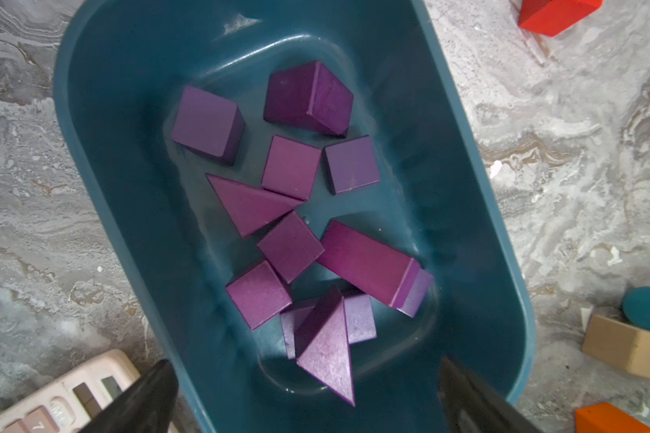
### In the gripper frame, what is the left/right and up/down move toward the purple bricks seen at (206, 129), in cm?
left 5.5 cm and up 6.3 cm

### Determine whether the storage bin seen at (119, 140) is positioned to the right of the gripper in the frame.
nope

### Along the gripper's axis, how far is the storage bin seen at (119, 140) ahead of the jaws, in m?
roughly 0.074 m

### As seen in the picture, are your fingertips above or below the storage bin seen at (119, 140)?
below

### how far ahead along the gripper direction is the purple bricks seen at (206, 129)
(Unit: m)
roughly 0.087 m

